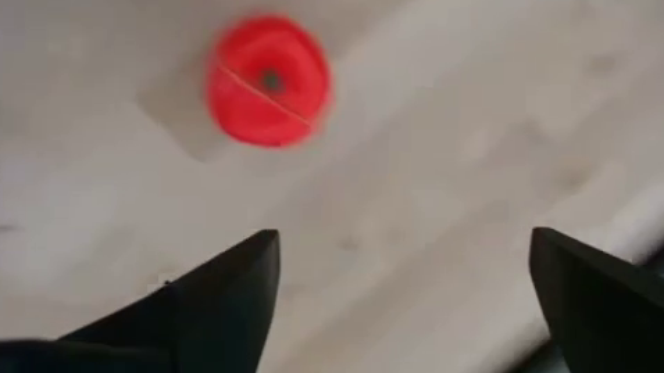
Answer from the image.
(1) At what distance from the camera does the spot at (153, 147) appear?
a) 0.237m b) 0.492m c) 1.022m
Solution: a)
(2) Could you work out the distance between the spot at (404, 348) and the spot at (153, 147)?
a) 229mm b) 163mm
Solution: a)
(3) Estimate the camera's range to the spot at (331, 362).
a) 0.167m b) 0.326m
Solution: b)
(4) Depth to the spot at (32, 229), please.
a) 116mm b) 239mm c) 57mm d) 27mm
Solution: b)
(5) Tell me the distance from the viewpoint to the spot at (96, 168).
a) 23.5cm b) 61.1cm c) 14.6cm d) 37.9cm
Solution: a)
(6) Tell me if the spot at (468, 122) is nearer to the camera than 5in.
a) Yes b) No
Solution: b)
